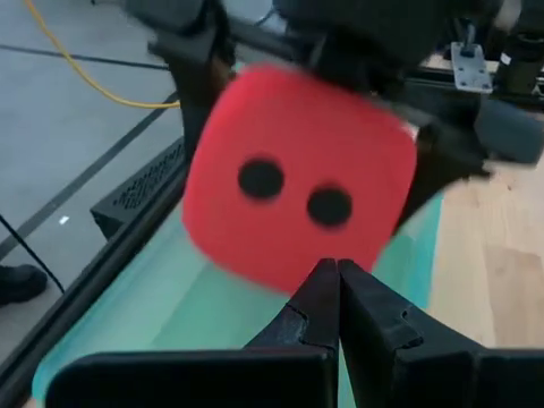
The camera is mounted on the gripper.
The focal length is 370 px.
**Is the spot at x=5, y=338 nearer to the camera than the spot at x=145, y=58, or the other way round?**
spot at x=5, y=338

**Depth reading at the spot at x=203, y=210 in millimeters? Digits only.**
138

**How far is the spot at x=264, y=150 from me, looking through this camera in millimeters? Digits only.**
132

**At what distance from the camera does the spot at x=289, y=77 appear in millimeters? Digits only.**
127

